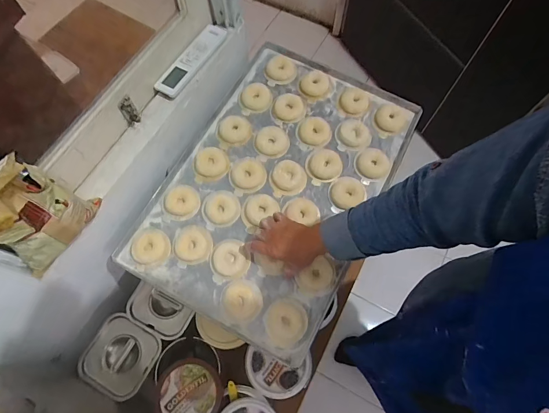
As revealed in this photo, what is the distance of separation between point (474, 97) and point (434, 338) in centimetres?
111.1

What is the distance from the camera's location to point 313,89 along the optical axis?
77.5 centimetres

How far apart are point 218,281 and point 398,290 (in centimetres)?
81.9

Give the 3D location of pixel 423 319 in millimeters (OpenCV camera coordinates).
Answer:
(225, 171, 516)

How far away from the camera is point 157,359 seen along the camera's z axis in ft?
2.226

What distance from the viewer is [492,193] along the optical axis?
0.303m

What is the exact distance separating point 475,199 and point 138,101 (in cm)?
57.6

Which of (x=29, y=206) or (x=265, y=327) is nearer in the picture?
(x=29, y=206)

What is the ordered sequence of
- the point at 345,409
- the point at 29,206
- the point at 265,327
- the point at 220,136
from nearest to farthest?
the point at 29,206 < the point at 265,327 < the point at 220,136 < the point at 345,409

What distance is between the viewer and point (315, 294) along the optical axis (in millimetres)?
628

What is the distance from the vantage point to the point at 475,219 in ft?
1.098

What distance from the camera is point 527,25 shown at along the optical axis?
101.5 cm

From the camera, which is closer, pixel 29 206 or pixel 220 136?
pixel 29 206

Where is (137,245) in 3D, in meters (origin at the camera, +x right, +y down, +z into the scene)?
(-0.262, 0.075, 0.653)

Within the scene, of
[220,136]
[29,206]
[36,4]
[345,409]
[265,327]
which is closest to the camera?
[29,206]

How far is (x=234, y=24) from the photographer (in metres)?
0.729

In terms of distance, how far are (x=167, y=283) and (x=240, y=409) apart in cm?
26.7

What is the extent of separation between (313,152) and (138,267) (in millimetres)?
417

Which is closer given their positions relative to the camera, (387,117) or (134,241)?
(134,241)

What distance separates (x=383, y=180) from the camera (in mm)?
711

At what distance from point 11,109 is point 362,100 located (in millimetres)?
755

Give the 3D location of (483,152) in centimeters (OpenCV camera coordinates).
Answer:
(19.9, -5.1, 32.5)

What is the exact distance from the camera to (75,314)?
685mm
